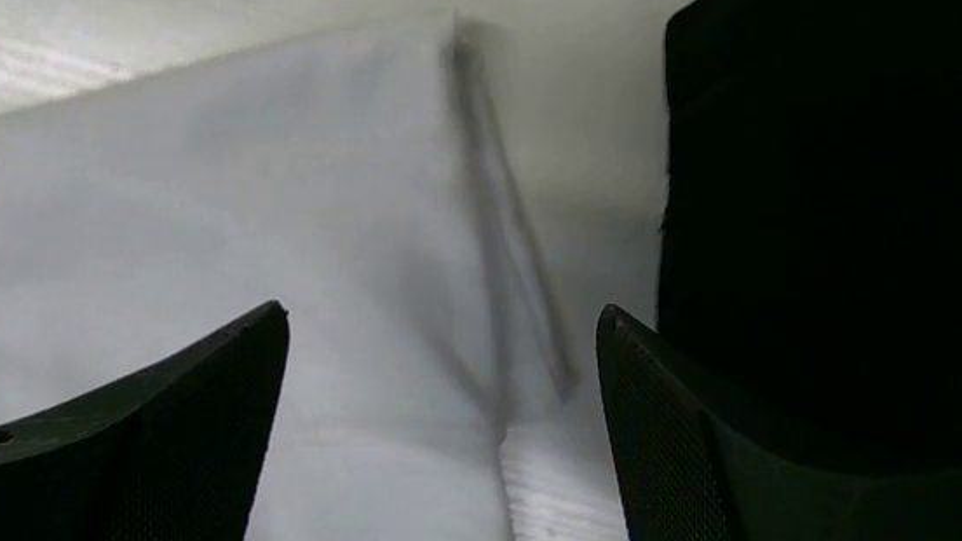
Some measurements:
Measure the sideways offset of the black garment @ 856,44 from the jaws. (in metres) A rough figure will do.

Roughly 0.09 metres to the right for the black garment @ 856,44.

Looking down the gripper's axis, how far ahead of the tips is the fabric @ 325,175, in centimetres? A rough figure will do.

7 centimetres more.

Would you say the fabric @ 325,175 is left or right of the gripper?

Should be left.

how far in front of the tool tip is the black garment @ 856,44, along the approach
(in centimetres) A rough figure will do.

Roughly 4 centimetres.

